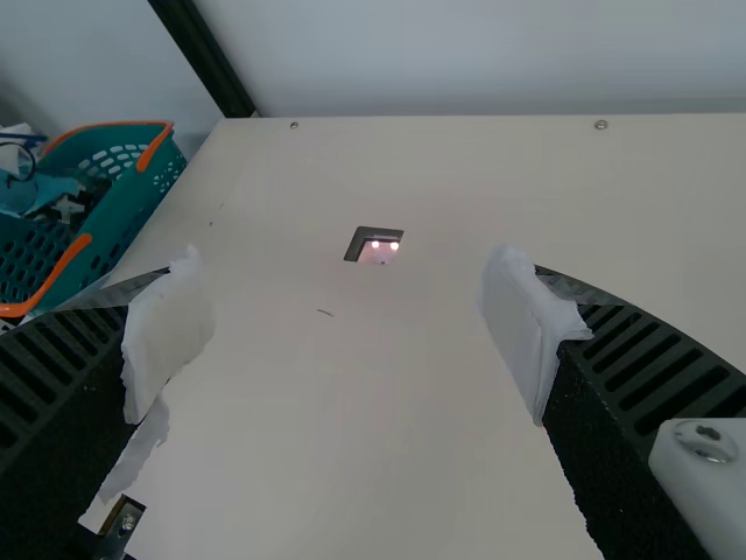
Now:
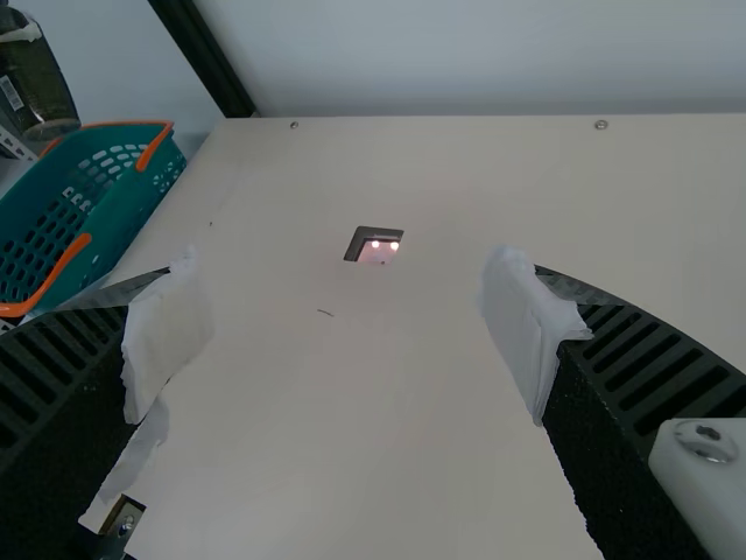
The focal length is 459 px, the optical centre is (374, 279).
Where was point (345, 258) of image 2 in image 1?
[345, 258]
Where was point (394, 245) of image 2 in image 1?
[394, 245]
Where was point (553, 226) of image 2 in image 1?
[552, 227]
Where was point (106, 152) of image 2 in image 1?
[106, 152]
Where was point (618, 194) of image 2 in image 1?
[618, 194]
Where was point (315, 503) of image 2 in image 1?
[314, 504]
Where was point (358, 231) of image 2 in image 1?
[358, 231]
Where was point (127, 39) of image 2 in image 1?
[127, 39]
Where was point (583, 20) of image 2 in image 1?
[583, 20]
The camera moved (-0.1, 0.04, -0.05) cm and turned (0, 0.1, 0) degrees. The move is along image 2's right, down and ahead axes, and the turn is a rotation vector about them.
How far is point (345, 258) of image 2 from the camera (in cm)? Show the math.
In image 1: (345, 258)
Lens distortion: small
Corrected for the turn = (345, 258) rotated by (0, -0.1, 0) degrees = (344, 258)
Parallax in x = 344 − 345 = -1 px, too small to triangulate
Depth ≈ 53.8 cm
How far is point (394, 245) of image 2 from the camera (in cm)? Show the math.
In image 1: (394, 245)
Lens distortion: small
Corrected for the turn = (394, 245) rotated by (0, -0.1, 0) degrees = (393, 245)
Parallax in x = 393 − 394 = -1 px, too small to triangulate
Depth ≈ 52.5 cm
